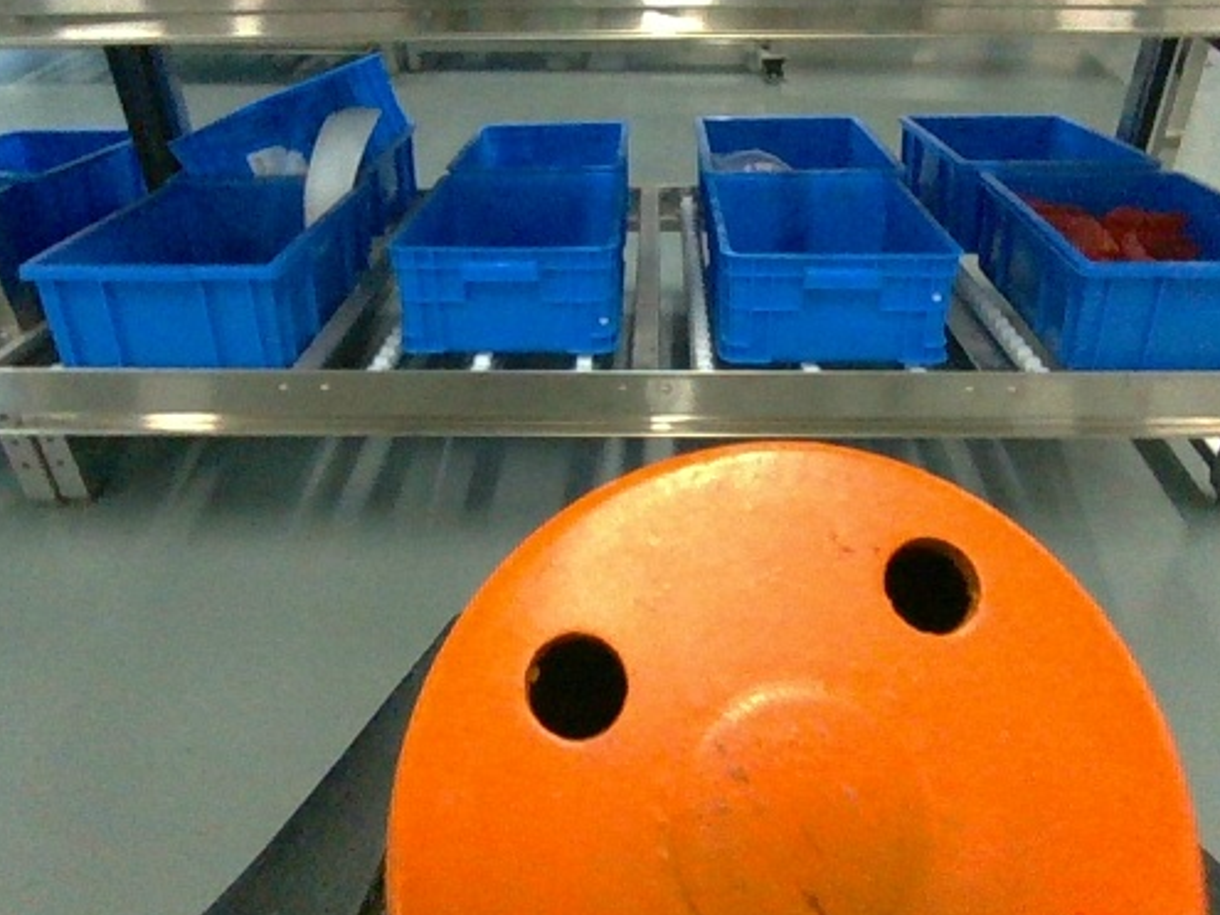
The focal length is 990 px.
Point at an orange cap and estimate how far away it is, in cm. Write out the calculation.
Pixel: (799, 711)
Endpoints: (420, 691), (1152, 691)
Size in the image = 1152 - 420 = 732 px
Real size ≈ 5.6 cm
Depth = focal length * real size / size in the image = 990 * 5.6 / 732 = 7.6 cm
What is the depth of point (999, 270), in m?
1.630
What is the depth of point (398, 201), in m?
2.054
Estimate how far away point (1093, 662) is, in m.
0.076
